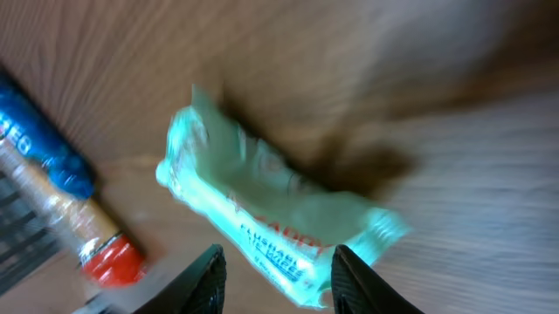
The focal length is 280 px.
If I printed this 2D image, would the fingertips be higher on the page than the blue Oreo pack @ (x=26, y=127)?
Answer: no
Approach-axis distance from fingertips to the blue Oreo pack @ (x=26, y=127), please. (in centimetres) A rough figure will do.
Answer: 22
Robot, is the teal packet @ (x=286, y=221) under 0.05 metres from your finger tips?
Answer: yes
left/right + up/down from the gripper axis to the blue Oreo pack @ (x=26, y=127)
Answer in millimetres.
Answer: 274 left and 28 down
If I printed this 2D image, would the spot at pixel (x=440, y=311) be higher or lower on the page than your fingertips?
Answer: lower
